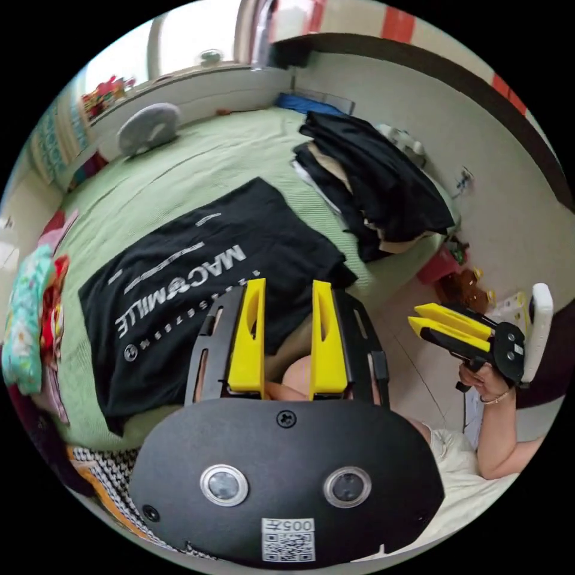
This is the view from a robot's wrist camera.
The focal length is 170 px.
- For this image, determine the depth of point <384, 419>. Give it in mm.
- 44mm
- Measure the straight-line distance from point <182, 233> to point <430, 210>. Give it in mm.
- 508mm
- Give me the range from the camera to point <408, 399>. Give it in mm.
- 686mm
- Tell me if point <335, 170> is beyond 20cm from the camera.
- yes
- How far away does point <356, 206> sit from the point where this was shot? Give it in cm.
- 31.5cm
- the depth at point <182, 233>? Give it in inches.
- 12.5in
